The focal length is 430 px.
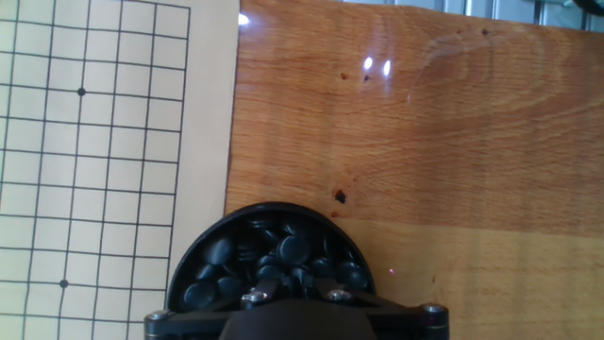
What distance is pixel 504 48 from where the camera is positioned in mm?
333

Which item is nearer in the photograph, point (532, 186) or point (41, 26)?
point (41, 26)

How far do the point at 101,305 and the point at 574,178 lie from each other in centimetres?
36.7

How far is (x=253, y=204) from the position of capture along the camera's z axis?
11.50 inches

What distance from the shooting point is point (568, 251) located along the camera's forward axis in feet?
1.095

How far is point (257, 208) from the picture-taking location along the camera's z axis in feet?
0.897

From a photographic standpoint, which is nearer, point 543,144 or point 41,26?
point 41,26

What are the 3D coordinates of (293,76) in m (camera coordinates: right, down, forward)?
(-0.008, -0.067, 0.319)

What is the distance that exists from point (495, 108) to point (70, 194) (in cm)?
32.2

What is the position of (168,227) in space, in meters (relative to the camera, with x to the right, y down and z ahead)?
(-0.098, 0.044, 0.308)

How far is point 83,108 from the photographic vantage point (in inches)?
12.03

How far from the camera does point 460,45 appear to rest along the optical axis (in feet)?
1.084

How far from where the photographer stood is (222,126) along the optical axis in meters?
0.314

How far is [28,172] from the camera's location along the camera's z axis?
0.301 meters

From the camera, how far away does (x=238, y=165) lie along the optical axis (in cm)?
31.4

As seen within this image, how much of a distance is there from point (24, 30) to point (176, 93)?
0.114 metres

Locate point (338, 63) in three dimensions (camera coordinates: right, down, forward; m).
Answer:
(0.025, -0.077, 0.322)

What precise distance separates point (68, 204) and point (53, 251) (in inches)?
1.36

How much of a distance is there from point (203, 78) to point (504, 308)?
0.286 m

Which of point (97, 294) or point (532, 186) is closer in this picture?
point (97, 294)
